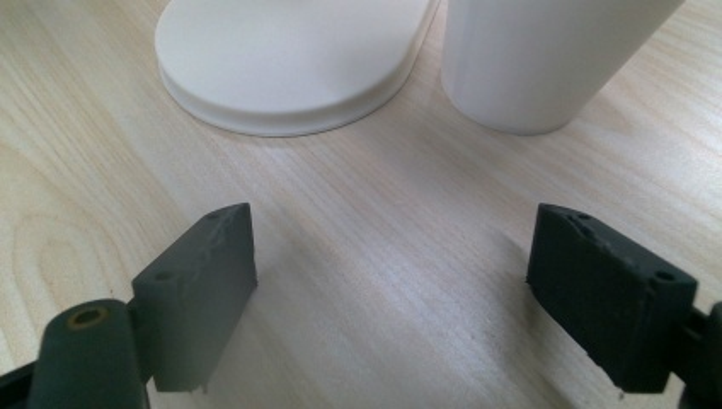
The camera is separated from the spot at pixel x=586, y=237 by eight centimetres.
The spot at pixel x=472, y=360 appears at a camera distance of ten centimetres.
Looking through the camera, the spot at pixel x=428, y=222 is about twelve centimetres away.
